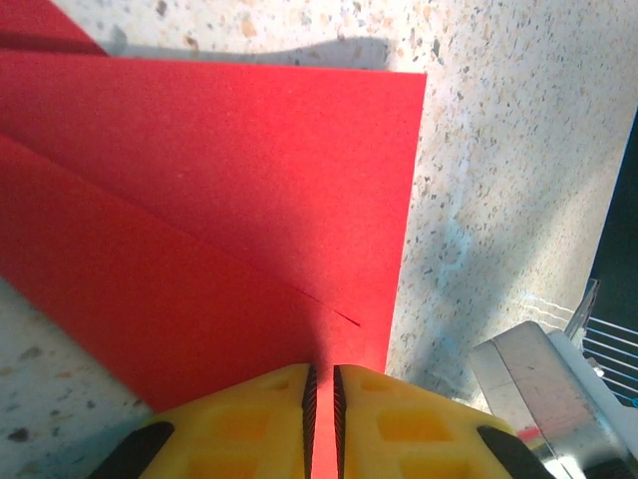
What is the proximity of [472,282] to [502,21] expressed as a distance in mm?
99

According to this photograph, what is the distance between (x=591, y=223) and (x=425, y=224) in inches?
13.02

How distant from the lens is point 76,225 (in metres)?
0.049

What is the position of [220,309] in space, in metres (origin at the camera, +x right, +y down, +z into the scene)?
(-0.018, 0.013, 0.069)

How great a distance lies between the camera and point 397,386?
7.6cm

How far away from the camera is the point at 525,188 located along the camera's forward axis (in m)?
0.187

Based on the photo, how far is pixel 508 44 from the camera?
0.130 meters

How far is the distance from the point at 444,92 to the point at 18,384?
11.2 cm

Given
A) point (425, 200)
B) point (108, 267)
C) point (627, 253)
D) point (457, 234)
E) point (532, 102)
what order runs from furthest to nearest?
point (627, 253) > point (532, 102) > point (457, 234) > point (425, 200) > point (108, 267)

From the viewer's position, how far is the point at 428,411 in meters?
0.068

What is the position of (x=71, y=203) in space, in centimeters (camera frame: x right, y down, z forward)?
(-3.1, -0.5, 4.8)

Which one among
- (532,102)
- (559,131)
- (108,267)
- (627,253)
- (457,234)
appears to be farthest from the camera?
(627,253)

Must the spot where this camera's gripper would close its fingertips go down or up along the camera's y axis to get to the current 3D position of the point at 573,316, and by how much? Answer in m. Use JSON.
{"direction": "down", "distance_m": 0.056}

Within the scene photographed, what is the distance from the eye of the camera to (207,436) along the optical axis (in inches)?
2.39

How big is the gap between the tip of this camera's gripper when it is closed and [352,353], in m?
0.015

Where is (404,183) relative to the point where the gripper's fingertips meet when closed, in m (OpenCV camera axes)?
(0.021, -0.049, 0.007)

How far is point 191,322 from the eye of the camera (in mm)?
66

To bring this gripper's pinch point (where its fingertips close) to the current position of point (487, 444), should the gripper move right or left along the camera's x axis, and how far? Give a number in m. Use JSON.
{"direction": "right", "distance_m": 0.024}

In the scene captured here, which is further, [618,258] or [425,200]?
[618,258]

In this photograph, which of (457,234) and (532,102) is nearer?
(457,234)

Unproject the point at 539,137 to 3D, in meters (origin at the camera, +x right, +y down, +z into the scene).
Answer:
(0.103, -0.048, 0.180)

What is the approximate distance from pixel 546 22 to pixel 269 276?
15.3cm

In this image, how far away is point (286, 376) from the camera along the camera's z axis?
0.081 metres

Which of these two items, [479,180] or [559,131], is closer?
[479,180]

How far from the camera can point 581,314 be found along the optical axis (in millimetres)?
488

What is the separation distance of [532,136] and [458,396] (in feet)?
0.431

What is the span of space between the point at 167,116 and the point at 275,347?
0.166 ft
